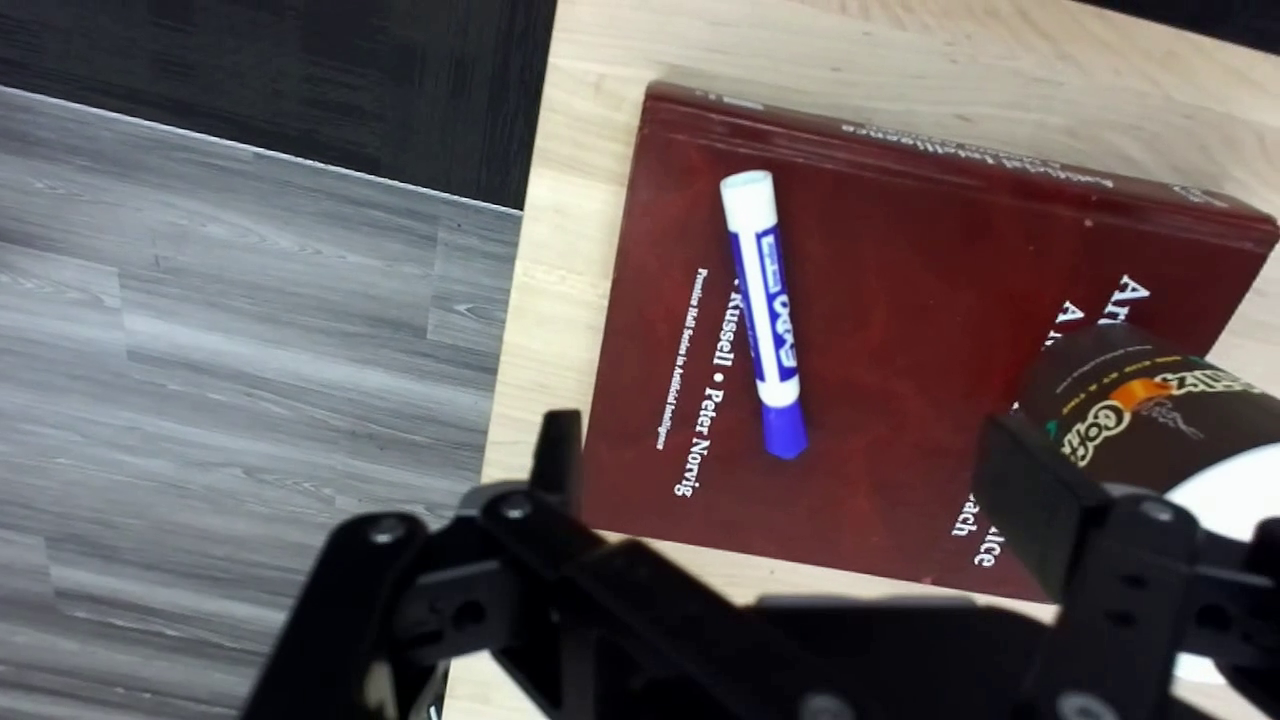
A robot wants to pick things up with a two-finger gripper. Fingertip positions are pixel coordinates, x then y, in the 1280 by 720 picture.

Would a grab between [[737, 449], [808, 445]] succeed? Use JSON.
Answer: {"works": false, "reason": "off_balance"}

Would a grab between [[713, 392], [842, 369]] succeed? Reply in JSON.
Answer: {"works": true}

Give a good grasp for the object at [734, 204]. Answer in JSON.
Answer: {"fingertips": [[719, 329], [816, 313]]}

